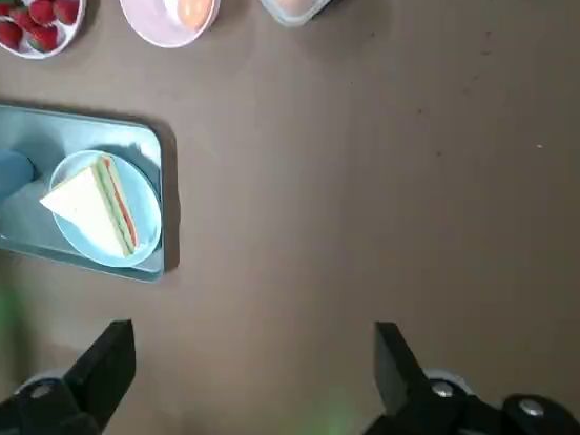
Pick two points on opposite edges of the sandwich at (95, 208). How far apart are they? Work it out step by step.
Real size ≈ 13.0 cm
Edges: (73, 176), (127, 256)
Apparent size = √((127 − 73)² + (256 − 176)²) = 97 px
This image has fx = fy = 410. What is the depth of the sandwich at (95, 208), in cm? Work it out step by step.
Depth = focal length × real size / apparent size = 410 × 13.0 / 97 = 54.9 cm
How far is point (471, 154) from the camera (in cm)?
46.4
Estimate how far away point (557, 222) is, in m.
0.466
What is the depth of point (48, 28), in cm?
52.6
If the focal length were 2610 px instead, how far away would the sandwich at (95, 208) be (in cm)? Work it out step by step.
Depth = focal length × real size / apparent size = 2610 × 13.0 / 97 = 349.8 cm
